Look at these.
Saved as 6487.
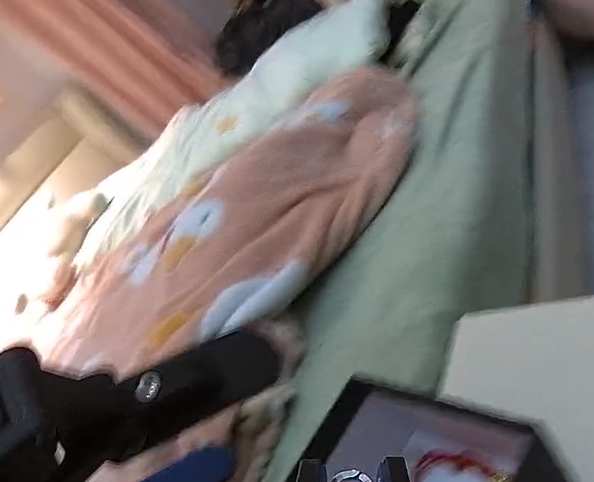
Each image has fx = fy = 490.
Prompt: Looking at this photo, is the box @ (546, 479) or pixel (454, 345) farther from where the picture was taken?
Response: Pixel (454, 345) sits farther back.

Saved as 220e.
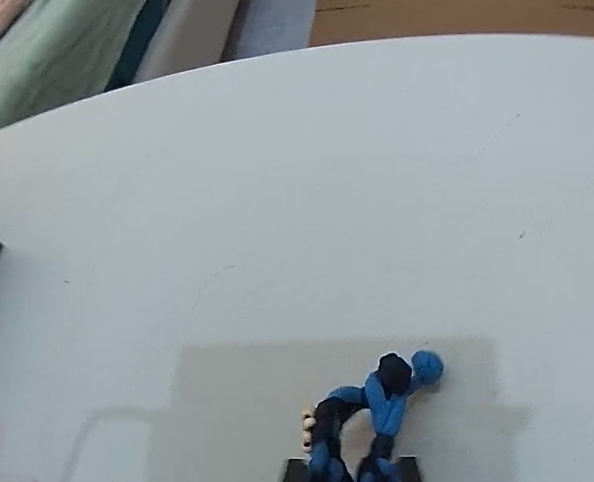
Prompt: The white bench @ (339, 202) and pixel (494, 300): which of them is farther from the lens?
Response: My answer is the white bench @ (339, 202).

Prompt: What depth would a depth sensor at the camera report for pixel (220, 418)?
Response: The depth is 156 mm.

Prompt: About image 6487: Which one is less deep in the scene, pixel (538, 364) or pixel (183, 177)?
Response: I'd say pixel (538, 364).

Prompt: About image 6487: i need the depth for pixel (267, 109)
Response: 848 mm, roughly.

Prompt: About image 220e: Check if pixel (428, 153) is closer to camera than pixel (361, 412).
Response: No

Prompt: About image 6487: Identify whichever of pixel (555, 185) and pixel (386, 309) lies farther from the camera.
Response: Pixel (555, 185) is the farther one.

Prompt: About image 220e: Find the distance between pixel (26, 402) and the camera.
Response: Looks like 182 mm.

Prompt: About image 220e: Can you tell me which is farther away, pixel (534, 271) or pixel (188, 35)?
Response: Farther: pixel (188, 35)

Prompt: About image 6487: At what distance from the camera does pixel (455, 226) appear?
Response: Approximately 387 mm.

